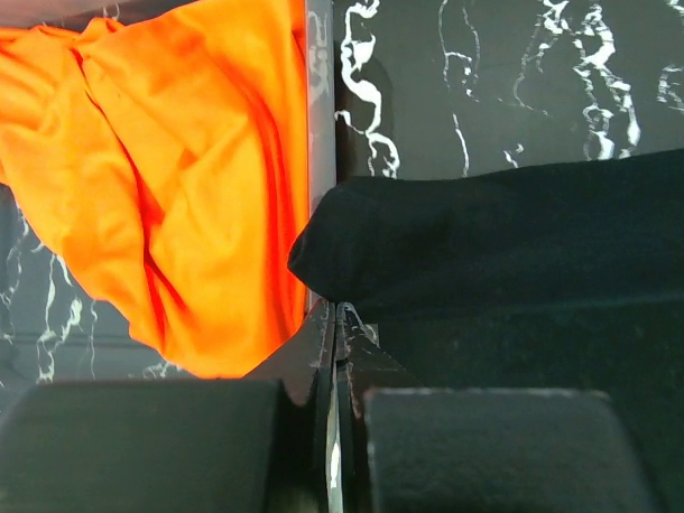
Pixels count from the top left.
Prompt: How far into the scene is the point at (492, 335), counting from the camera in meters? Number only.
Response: 0.254

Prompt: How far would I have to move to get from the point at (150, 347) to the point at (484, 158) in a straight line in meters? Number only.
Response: 0.262

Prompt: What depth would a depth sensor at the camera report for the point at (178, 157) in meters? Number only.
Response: 0.280

